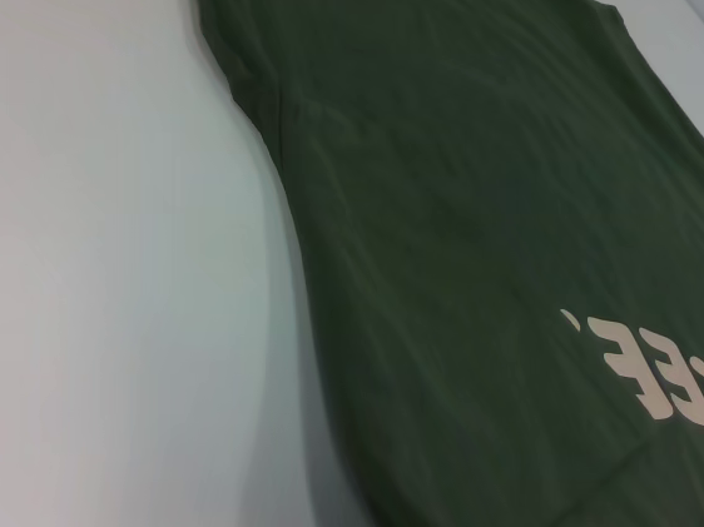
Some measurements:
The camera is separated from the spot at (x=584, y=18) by 68.8cm.
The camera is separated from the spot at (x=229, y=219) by 28.3cm.
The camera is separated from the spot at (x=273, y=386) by 24.9cm.
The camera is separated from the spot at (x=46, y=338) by 21.3cm.
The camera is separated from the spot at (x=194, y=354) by 23.8cm.
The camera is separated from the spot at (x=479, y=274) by 34.5cm.
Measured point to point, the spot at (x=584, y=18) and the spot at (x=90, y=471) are 62.3cm apart.
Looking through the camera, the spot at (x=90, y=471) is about 19.8cm away.
